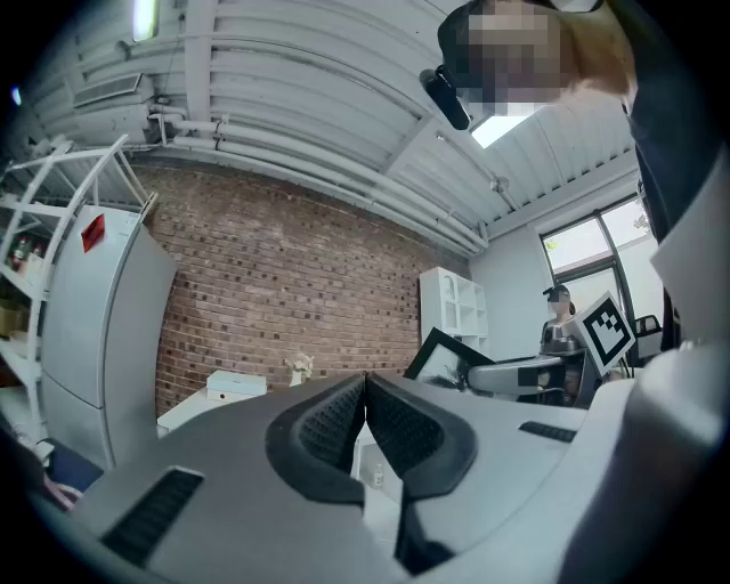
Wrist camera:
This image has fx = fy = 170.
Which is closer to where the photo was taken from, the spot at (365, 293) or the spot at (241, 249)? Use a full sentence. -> Out of the spot at (365, 293) and the spot at (241, 249), closest to the camera is the spot at (241, 249).
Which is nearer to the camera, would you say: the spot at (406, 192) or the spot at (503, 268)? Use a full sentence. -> The spot at (406, 192) and the spot at (503, 268) differ in depth, and the closer of them is the spot at (406, 192).
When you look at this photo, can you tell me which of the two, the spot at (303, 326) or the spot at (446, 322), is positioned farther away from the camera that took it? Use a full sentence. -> Given the spot at (303, 326) and the spot at (446, 322), the farther one from the lens is the spot at (446, 322).
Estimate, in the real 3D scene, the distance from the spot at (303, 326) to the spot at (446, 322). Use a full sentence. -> Between the spot at (303, 326) and the spot at (446, 322), the distance is 1.30 meters.
